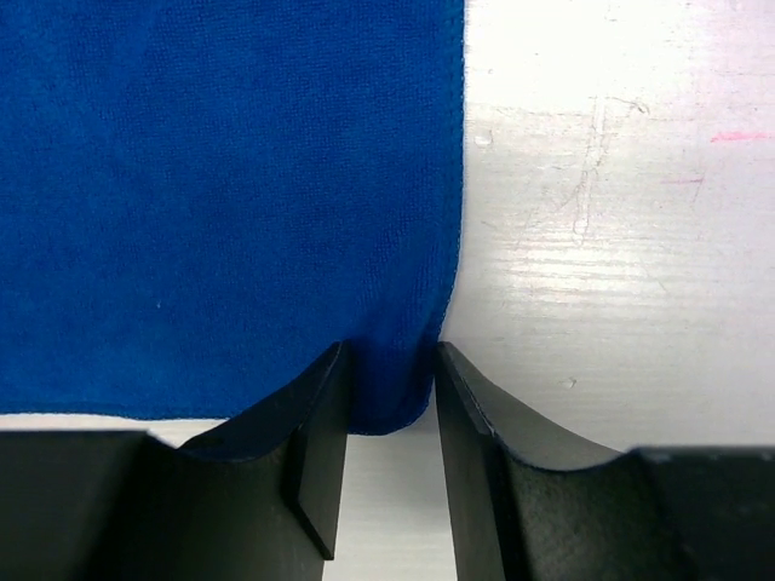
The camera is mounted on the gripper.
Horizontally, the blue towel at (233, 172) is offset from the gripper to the left.
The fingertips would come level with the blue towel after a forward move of 3.6 cm.
